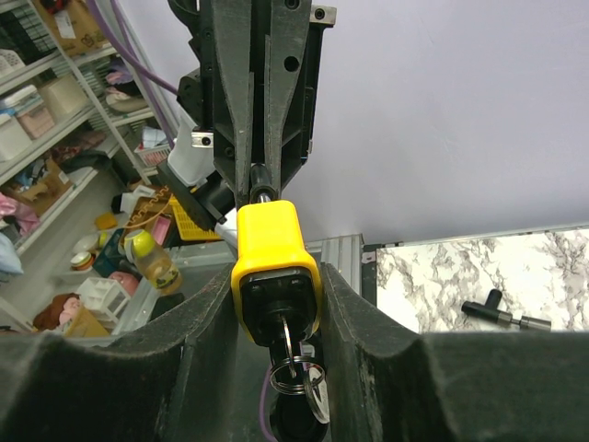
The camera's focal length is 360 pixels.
- Find the distance between the spot at pixel (32,276) and the camera. I need it in inches. No need to be exact.
- 83 inches
- please estimate depth for the spot at pixel (422,152)
I need it in inches. No need to be exact.
- 27 inches
- Would you say the spot at pixel (392,327) sits under 5 inches away from the camera?
- yes
- What's the depth to the spot at pixel (18,26)? I need it in inches. No need to be exact.
- 84 inches
